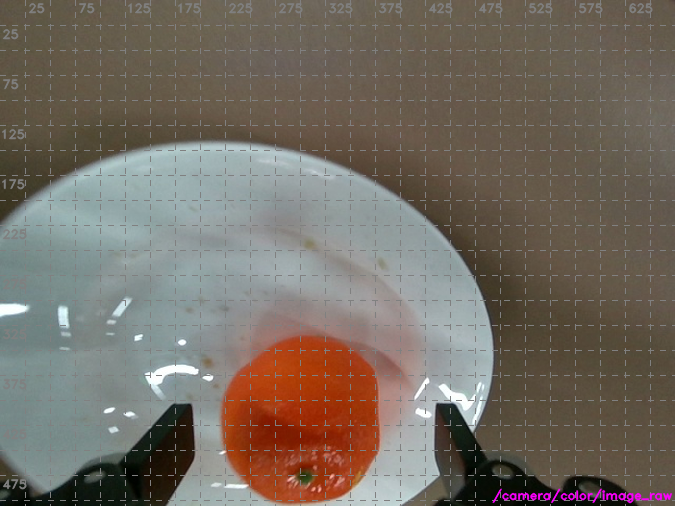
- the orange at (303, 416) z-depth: 17 cm.
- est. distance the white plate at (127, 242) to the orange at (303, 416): 10 cm.
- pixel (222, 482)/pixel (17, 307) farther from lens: Pixel (222, 482).
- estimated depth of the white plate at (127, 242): 17 cm.
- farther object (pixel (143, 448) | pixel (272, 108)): Pixel (272, 108).
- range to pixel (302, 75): 16 cm.
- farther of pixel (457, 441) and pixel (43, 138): Pixel (43, 138).
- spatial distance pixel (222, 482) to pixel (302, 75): 22 cm.
